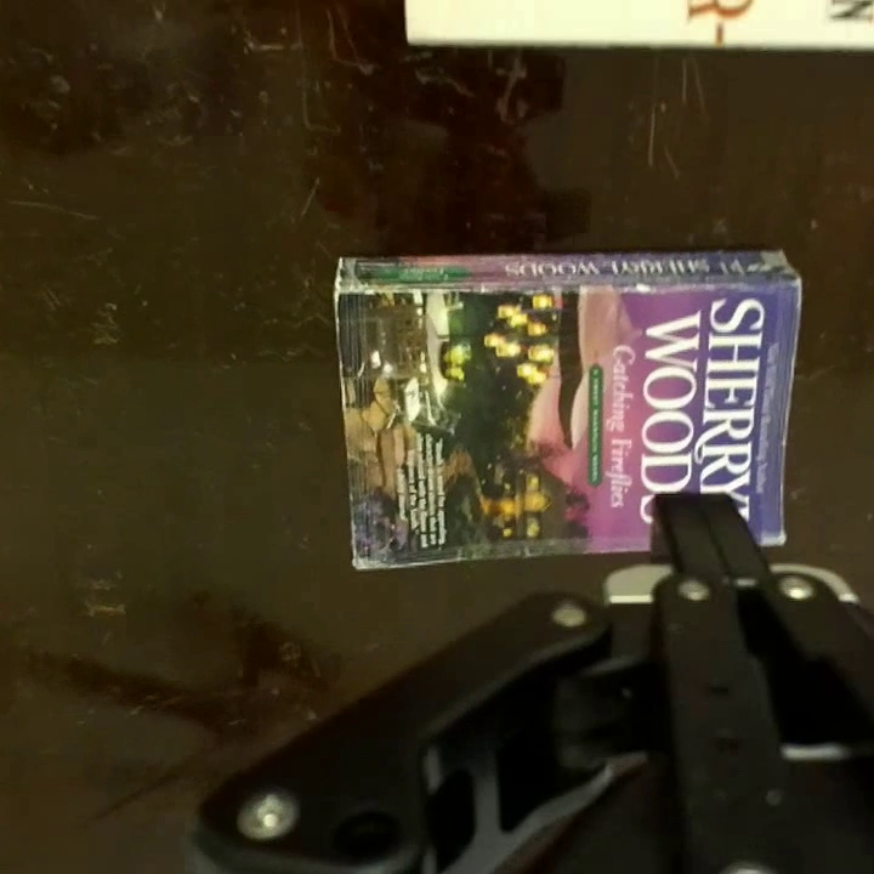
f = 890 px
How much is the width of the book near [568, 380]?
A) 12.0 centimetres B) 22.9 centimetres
A)
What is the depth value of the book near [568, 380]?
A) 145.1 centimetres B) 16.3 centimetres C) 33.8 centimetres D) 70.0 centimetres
C)
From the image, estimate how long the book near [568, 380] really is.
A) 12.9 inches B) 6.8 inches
B)
